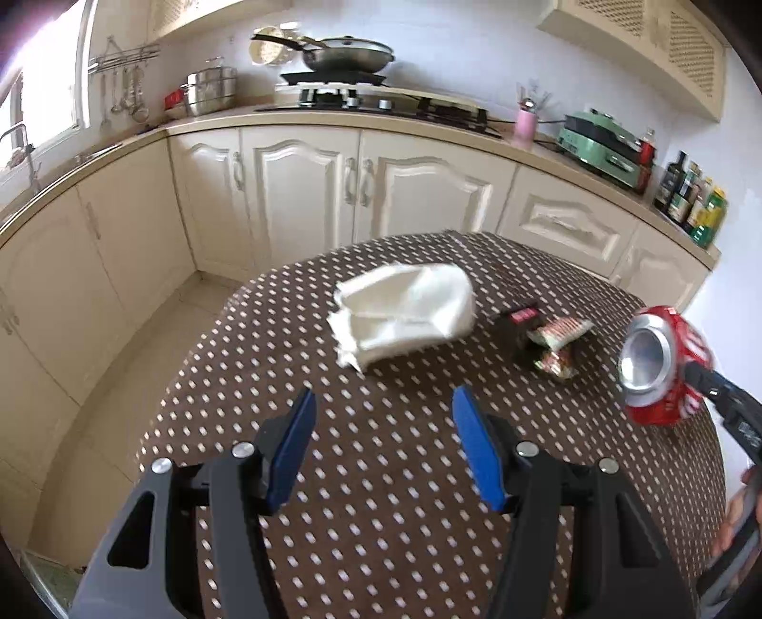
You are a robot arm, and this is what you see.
Operator: Give your best guess for how wide the crumpled paper bag is. I need it in cm. Digits only.
Robot: 6.1
Operator: Tell me the actual length of the crumpled paper bag. I need it in cm. Digits only.
Robot: 9.5
Operator: In this image, which is closer: the crumpled paper bag or the counter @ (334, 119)?
Robot: crumpled paper bag
Operator: Estimate the distance between the camera and the wrapper. I need it in cm. Digits only.
Robot: 19.4
